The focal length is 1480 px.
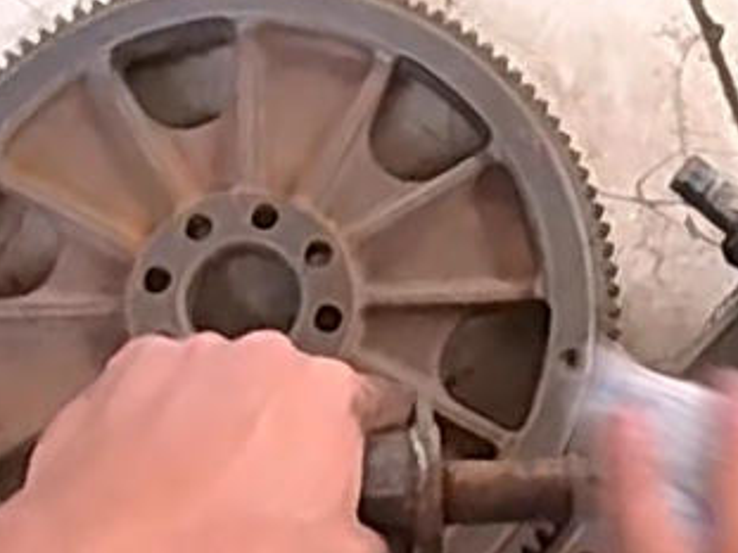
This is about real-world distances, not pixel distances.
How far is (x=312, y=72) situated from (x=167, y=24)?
71 mm

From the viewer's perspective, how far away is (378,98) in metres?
0.681

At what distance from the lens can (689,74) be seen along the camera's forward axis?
0.715 m

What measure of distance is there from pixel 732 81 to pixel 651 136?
0.048 meters

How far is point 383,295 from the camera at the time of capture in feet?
2.151

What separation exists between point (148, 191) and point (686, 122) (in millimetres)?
259

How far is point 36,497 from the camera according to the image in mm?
390

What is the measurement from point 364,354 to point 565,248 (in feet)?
0.327

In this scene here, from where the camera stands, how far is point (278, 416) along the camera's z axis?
1.358 ft

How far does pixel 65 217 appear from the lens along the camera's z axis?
26.42 inches

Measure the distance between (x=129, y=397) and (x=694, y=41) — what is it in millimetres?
403

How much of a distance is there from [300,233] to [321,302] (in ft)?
0.109

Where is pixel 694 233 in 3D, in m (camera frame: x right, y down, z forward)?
(0.154, -0.020, 0.695)

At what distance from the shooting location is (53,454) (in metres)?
0.413

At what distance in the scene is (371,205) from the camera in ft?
2.201

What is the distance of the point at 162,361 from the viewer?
0.431m

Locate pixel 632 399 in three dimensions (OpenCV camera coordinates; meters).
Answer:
(0.073, 0.034, 0.405)

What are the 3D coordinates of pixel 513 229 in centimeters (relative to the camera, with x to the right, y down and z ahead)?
(6.6, -2.2, 66.5)
